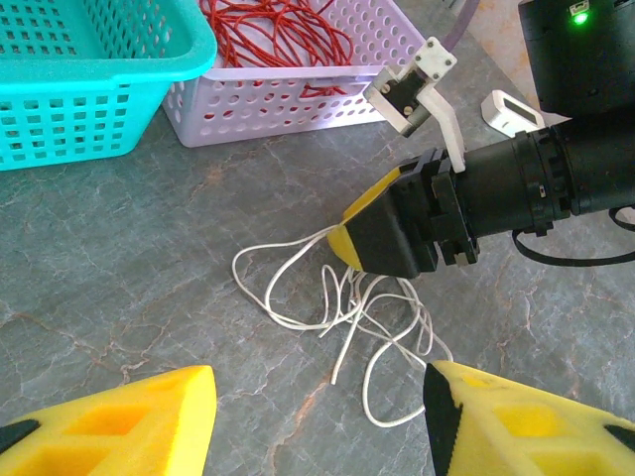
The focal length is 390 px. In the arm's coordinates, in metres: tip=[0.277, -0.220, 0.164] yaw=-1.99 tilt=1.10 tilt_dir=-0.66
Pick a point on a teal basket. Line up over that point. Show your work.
Teal basket: pixel (89, 66)
Spot straight below the gripper: (199, 447)
Gap right in the image ≈ -0.091 m
Gap up in the image ≈ 0.136 m
Image right, in the arm's axes = (cos(yaw), sin(yaw)) = (cos(-1.99), sin(-1.99)) = (-0.407, -0.913)
Image up, in the arm's axes = (-sin(yaw), cos(yaw)) = (0.913, -0.407)
Move = gap right × image right + gap up × image up = -0.091 × (-0.407, -0.913) + 0.136 × (0.913, -0.407) = (0.161, 0.028) m
Target = tip + move = (0.277, -0.220) + (0.161, 0.028) = (0.438, -0.192) m
Length of the move = √(0.161² + 0.028²) = 0.163 m
Lined up to begin with (within 0.02 m)? 0.163 ≥ 0.02, so no
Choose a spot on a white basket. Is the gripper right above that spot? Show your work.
White basket: pixel (230, 104)
Spot straight below the gripper: (199, 447)
Gap right in the image ≈ -0.023 m, after correcting for the viewing angle (in raw pixels, the point is right of the landing spot)
Gap up in the image ≈ 0.207 m
Image right, in the arm's axes = (cos(yaw), sin(yaw)) = (cos(-1.99), sin(-1.99)) = (-0.407, -0.913)
Image up, in the arm's axes = (-sin(yaw), cos(yaw)) = (0.913, -0.407)
Move = gap right × image right + gap up × image up = -0.023 × (-0.407, -0.913) + 0.207 × (0.913, -0.407) = (0.198, -0.063) m
Target = tip + move = (0.277, -0.220) + (0.198, -0.063) = (0.475, -0.283) m
Length of the move = √(0.198² + (-0.063)²) = 0.208 m
Lined up (within 0.02 m)? 0.208 ≥ 0.02, so no
